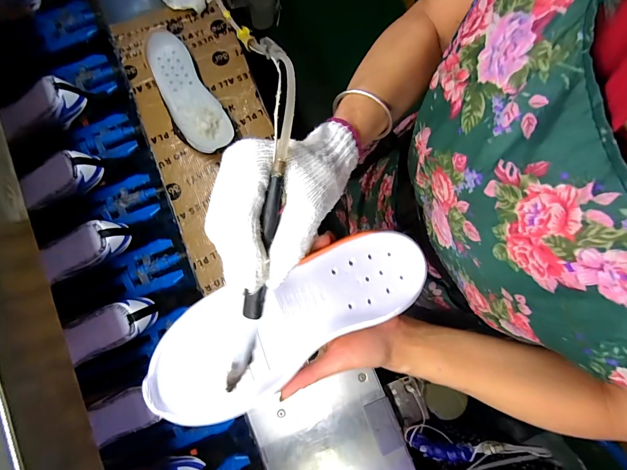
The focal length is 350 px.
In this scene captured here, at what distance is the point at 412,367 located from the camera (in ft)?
1.088

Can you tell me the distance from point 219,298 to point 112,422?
42.4cm

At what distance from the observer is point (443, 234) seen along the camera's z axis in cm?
29.8

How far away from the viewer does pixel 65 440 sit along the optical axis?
587mm

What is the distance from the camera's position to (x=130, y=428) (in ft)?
1.784

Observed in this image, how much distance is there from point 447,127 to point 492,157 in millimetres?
44

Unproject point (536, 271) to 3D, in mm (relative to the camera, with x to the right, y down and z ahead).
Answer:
(134, 22, 207)

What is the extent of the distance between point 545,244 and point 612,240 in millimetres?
30

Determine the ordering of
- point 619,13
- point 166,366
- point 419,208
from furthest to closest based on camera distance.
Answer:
point 419,208 → point 166,366 → point 619,13

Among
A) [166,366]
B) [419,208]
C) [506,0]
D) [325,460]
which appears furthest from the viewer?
[325,460]

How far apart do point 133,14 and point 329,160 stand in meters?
0.694

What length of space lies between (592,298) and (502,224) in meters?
0.061

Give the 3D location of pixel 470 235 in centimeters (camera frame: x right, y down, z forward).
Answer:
(11.6, 0.0, 25.4)

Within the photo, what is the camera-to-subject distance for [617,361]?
0.634ft

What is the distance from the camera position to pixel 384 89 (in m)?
0.326

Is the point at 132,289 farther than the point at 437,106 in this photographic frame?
Yes

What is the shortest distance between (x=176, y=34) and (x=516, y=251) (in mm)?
743

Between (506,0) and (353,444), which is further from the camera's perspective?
(353,444)

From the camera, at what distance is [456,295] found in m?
0.397

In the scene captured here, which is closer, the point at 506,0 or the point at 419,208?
the point at 506,0

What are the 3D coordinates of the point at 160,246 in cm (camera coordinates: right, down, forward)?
(-29.3, 2.2, 66.4)

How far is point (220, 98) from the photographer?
685mm

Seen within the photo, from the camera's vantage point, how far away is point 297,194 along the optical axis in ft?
0.780
